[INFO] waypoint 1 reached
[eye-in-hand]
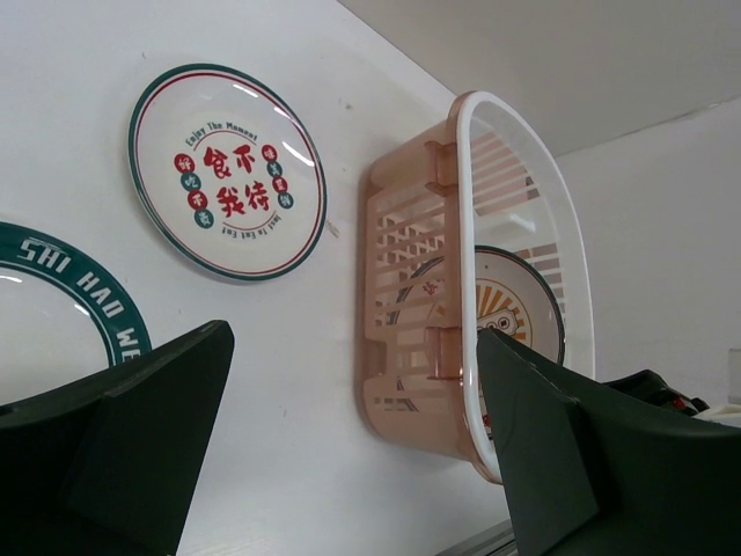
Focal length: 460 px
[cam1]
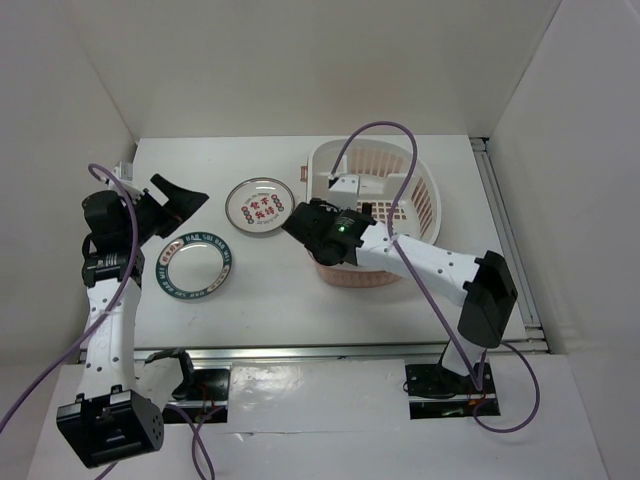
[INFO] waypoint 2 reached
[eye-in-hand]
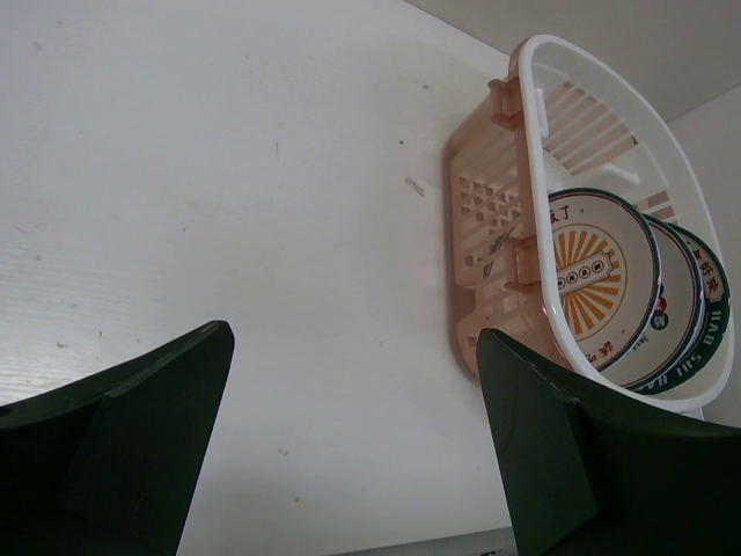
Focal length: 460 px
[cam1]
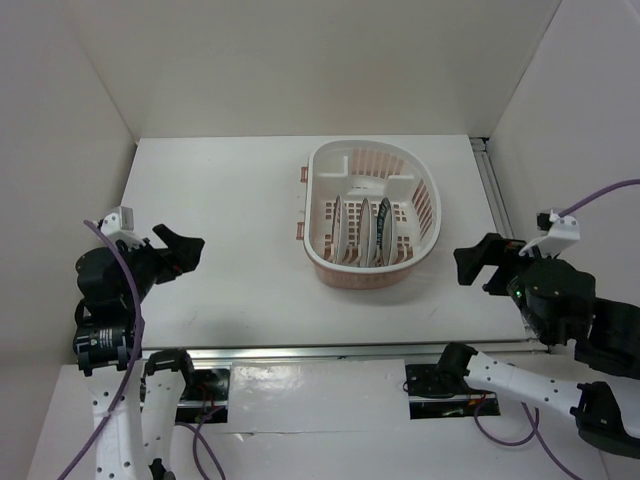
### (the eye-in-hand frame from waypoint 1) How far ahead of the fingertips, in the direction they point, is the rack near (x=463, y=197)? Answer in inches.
About 10 inches.

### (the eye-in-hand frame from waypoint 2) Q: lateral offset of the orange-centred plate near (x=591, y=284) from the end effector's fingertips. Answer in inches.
9 inches to the right.

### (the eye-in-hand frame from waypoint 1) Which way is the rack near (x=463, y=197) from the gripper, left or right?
Right.

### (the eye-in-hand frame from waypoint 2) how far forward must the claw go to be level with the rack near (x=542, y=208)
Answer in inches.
About 9 inches.

